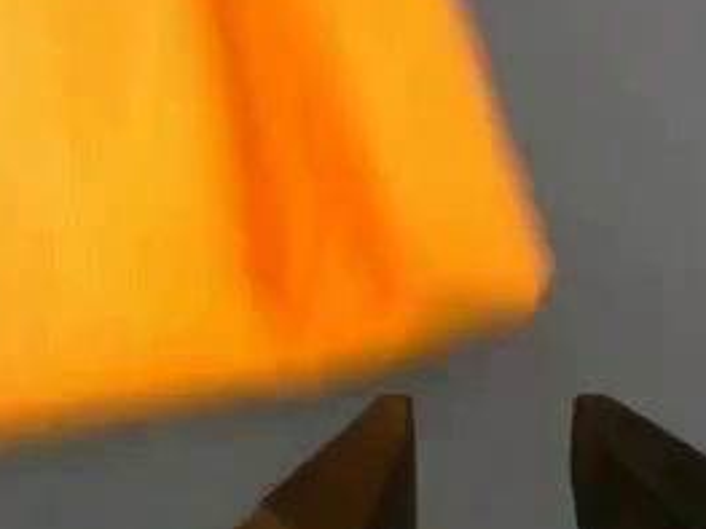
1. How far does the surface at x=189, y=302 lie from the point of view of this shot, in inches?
6.0 in
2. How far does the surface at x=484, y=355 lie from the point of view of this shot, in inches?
6.3 in
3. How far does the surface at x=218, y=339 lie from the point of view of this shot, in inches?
6.0 in
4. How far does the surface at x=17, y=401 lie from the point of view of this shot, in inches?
5.6 in
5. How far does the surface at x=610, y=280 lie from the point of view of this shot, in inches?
6.7 in
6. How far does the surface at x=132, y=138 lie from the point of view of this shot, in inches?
6.3 in
